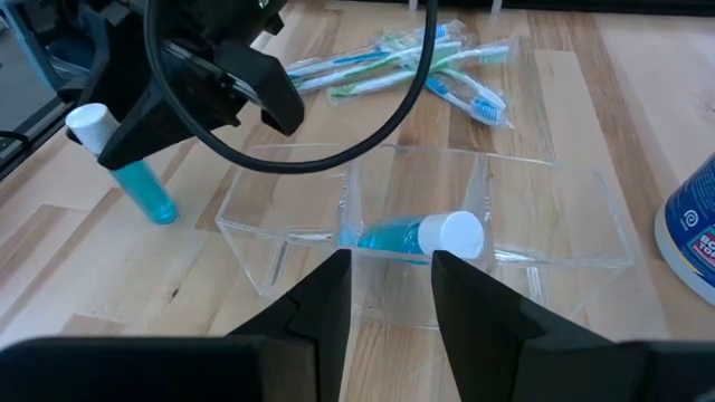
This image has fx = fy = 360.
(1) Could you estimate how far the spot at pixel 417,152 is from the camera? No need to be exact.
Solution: approx. 12 in
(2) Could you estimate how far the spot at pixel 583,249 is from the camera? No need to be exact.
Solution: approx. 10 in
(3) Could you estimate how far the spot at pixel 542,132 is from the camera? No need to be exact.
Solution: approx. 13 in
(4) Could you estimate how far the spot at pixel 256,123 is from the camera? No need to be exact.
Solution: approx. 13 in
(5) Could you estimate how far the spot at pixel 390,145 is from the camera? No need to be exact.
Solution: approx. 12 in
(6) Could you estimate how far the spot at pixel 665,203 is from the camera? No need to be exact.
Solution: approx. 10 in
